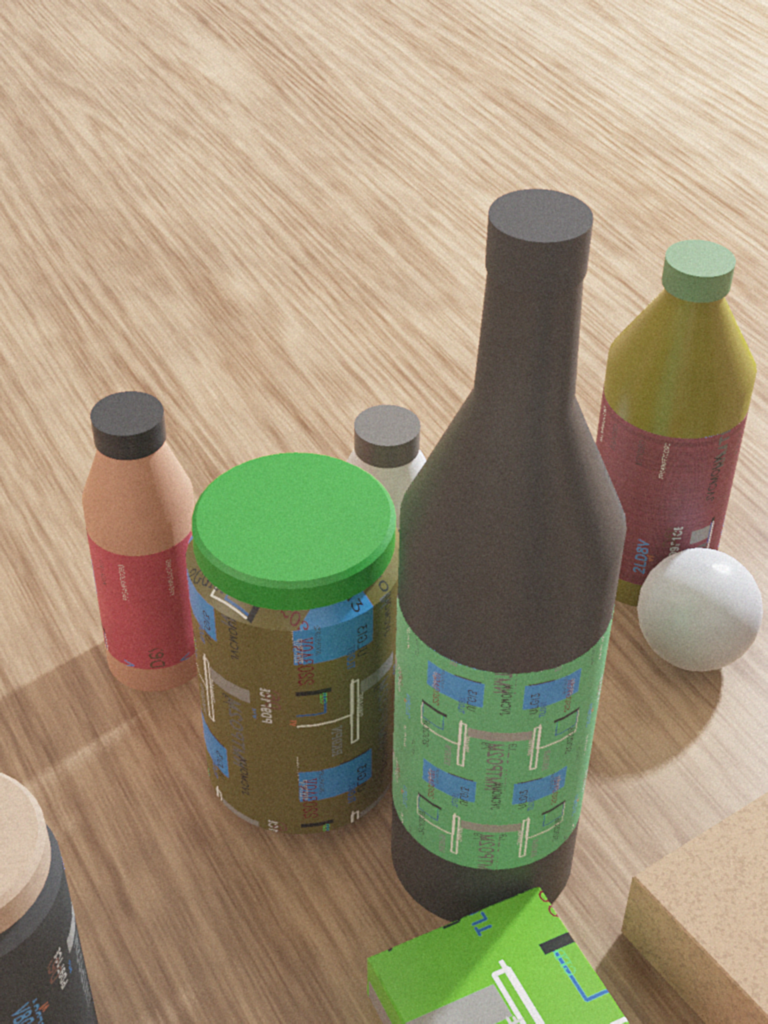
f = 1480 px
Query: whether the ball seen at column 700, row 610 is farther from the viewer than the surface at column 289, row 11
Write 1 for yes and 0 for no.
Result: 0
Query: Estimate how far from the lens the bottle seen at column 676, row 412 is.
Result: 64.9 cm from the camera.
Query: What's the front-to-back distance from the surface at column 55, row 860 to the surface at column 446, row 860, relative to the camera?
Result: My estimate is 9.9 cm.
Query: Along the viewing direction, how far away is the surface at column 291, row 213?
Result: The depth is 100.9 cm.
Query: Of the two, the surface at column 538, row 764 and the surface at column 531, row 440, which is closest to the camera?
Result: The surface at column 531, row 440 is closer to the camera.
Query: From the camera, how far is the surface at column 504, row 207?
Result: It's 42.4 cm away.
